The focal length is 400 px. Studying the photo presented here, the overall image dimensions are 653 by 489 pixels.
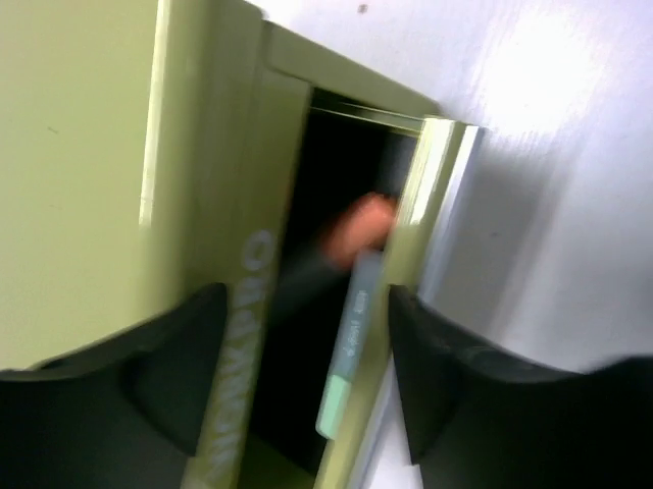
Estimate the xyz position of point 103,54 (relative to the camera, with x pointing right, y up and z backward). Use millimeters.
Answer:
(-67, 61, -124)

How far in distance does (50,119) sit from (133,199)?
0.055 meters

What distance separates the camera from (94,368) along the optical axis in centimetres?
7.0

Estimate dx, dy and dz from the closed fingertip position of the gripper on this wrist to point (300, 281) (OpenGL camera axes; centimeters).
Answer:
(-0.6, -0.3, -9.0)

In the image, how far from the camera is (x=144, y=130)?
0.121 m

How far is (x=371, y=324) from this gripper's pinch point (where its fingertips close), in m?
0.033

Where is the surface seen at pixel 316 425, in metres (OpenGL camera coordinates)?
(-0.001, -0.113, -0.255)

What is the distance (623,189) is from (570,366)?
0.111 meters

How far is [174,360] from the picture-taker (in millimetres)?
100

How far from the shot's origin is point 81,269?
15.2 centimetres

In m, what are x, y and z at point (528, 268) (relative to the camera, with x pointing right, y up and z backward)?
(0.133, -0.013, -0.253)

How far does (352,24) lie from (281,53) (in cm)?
19.0

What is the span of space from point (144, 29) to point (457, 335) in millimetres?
119

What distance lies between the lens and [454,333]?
96 millimetres

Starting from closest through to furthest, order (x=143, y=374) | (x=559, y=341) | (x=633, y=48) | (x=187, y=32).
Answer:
(x=143, y=374)
(x=187, y=32)
(x=633, y=48)
(x=559, y=341)

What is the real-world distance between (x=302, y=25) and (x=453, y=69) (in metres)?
0.130

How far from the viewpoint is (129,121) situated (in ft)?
0.404

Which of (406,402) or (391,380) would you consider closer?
(406,402)

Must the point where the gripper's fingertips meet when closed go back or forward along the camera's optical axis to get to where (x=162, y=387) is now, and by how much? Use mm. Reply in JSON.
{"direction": "back", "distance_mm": 57}

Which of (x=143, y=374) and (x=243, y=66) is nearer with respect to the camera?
(x=143, y=374)

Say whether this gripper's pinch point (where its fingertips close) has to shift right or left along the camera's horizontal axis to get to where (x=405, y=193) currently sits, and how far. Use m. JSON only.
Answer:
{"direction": "right", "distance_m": 0.037}

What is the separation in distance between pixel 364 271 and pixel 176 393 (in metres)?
0.126

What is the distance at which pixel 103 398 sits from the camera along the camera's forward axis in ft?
0.222

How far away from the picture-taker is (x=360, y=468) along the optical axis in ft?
0.595

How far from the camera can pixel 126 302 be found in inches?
5.50

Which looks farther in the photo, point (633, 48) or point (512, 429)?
point (633, 48)

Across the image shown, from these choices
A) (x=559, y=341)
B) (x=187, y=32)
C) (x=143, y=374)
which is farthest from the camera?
(x=559, y=341)
